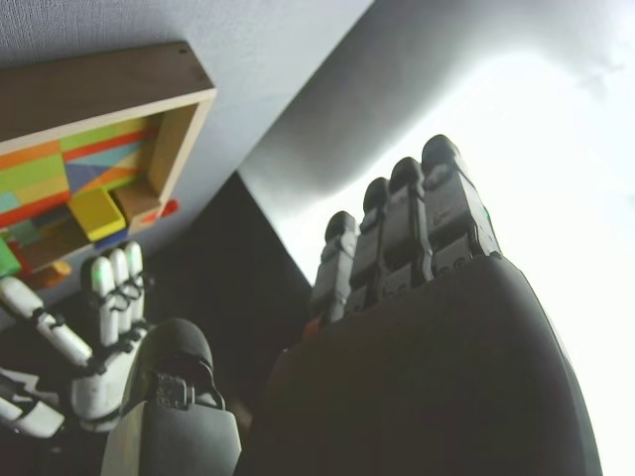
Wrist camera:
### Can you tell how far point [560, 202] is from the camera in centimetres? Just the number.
39.7

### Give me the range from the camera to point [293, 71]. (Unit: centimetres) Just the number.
27.2

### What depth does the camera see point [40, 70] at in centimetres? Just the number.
12.6

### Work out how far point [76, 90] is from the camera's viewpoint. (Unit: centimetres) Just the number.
13.2

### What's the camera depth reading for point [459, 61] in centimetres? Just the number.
38.5

